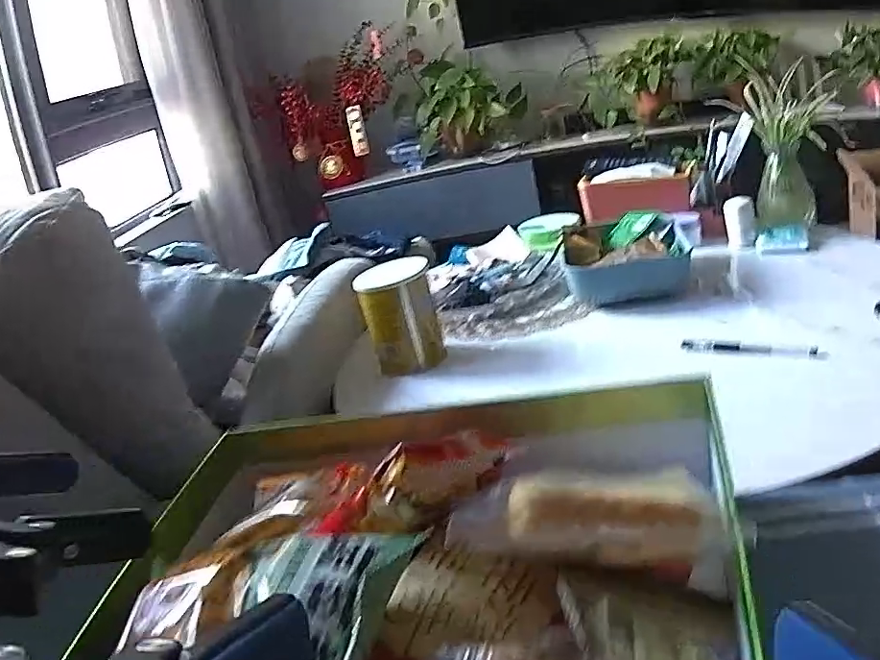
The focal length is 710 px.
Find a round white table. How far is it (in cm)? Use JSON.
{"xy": [823, 391], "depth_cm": 62.3}
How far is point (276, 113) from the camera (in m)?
2.091
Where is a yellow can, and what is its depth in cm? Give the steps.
Pixel: (401, 314)
Endpoints: (387, 263), (412, 372)
Apparent span = sqrt((412 - 387)^2 + (372 - 263)^2) = 112 px
Real span: about 13.0 cm
Distance = focal length * real span / apparent span = 710 * 13.0 / 112 = 82.4 cm
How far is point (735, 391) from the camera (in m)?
0.653
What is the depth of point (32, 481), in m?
0.256
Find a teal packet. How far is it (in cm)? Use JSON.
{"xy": [324, 593], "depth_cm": 22.7}
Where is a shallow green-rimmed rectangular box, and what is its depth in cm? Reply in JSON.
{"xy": [756, 641], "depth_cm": 20.6}
